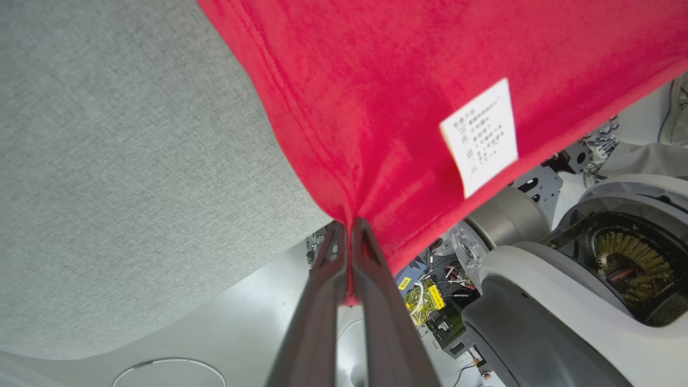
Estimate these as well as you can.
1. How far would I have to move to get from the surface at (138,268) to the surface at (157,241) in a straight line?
27 millimetres
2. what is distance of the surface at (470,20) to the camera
136 millimetres
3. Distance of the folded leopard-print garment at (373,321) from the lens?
not in this picture
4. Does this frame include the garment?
yes
